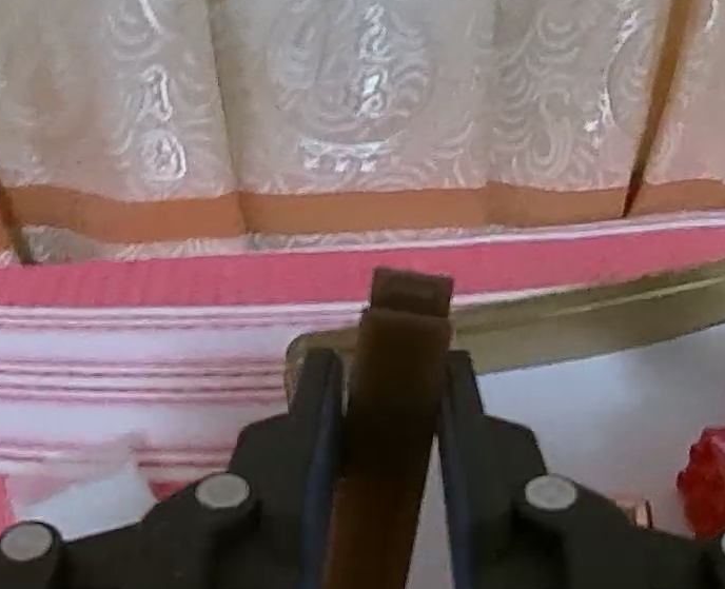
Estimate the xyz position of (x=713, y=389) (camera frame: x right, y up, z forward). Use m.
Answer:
(0.171, -0.052, 0.283)

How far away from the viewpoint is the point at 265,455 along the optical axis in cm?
9.1

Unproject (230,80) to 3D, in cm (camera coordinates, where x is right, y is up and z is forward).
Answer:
(-7.5, 11.8, 34.2)

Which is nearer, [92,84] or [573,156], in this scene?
[92,84]

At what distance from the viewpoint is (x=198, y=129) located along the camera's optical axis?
0.343 meters

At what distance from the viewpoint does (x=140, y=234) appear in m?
0.379

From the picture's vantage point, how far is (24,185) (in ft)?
1.193

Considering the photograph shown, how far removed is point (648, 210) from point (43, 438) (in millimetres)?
415

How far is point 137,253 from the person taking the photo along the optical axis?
384 millimetres

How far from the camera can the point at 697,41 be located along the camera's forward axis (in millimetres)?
349

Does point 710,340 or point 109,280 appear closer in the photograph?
point 710,340

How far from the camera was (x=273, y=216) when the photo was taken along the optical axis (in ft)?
1.300

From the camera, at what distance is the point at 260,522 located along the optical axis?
0.080 m

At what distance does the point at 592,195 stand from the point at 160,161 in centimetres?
28.6

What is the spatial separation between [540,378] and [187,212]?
22.2 centimetres

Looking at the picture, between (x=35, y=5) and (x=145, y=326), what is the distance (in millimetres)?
186

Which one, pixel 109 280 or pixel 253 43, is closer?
pixel 253 43

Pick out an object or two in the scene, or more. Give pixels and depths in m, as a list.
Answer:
- upright brown bar [375, 521]: 0.108 m
- gold tray [618, 315]: 0.296 m
